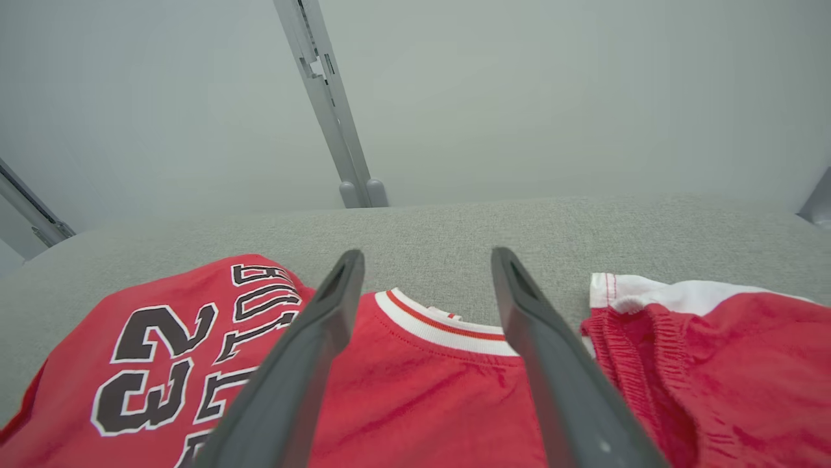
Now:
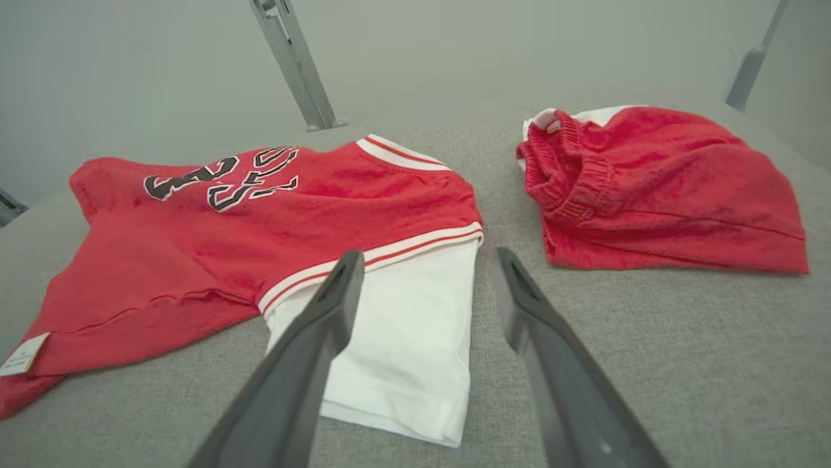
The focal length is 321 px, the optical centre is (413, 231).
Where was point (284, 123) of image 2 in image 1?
[317, 176]
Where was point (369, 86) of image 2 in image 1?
[408, 150]
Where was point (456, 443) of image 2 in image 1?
out of view
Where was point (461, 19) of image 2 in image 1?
[514, 91]
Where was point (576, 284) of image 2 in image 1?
out of view
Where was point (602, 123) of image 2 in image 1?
[705, 312]
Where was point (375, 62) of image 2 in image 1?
[417, 127]
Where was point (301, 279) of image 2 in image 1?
out of view
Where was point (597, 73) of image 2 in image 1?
[663, 156]
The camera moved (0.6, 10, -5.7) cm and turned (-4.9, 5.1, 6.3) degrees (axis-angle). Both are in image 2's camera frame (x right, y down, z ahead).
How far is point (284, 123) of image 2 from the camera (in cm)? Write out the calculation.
Match in image 1: (317, 176)
Lens distortion: small
Corrected for the turn = (317, 176) rotated by (4.9, -5.1, -6.3) degrees = (276, 158)
Disparity in y = 158 - 123 = 35 px
Pixels from centre = 158 - 231 = -73 px
Depth = (focal length · move down - pixels from centre · move ahead) / disparity = (321 · 10 - (-73) · (-5.7)) / 35 = (3210 - 416.1) / 35 = 2793.9 / 35 = 79.8 cm
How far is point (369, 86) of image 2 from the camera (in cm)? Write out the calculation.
Match in image 1: (408, 150)
Lens distortion: small
Corrected for the turn = (408, 150) rotated by (4.9, -5.1, -6.3) degrees = (368, 122)
Disparity in y = 122 - 86 = 36 px
Pixels from centre = 122 - 231 = -109 px
Depth = (focal length · move down - pixels from centre · move ahead) / disparity = (321 · 10 - (-109) · (-5.7)) / 36 = (3210 - 621.3) / 36 = 2588.7 / 36 = 71.9 cm
